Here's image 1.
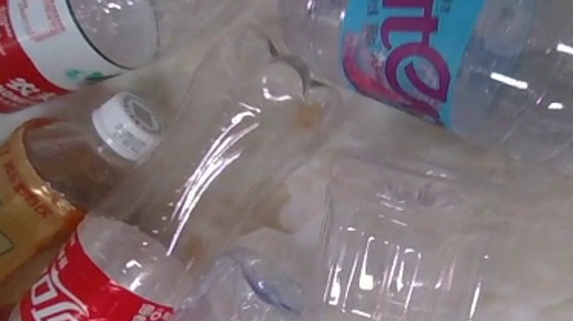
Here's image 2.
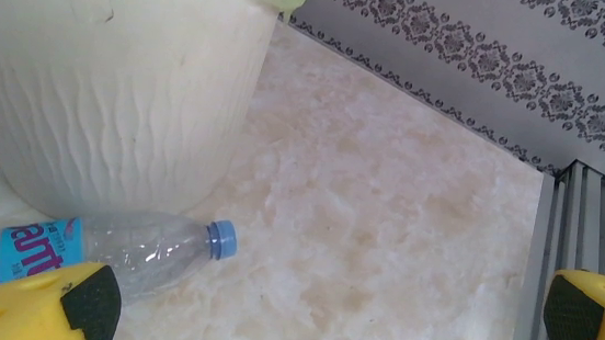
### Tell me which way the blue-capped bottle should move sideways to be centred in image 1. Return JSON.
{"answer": "left"}

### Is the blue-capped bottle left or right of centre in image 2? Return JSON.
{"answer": "left"}

